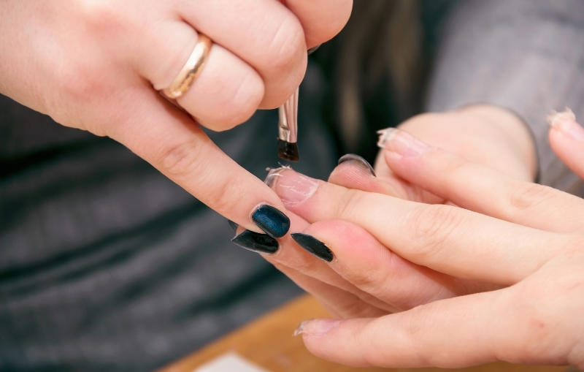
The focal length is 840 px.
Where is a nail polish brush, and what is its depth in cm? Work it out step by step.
Location: (290, 126)
Opposite edges: (284, 159), (310, 48)
Size in the image = sqrt((310 - 284)^2 + (159 - 48)^2) = 114 px
Actual size: about 3.6 cm
Depth = focal length * actual size / size in the image = 840 * 3.6 / 114 = 26.5 cm
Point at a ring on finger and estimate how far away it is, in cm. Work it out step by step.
Location: (190, 69)
Opposite edges: (171, 99), (209, 38)
Size in the image = sqrt((209 - 171)^2 + (99 - 38)^2) = 72 px
Actual size: about 1.9 cm
Depth = focal length * actual size / size in the image = 840 * 1.9 / 72 = 22.2 cm
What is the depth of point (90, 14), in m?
0.217
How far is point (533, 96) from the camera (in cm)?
35.9
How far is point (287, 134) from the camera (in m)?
0.263
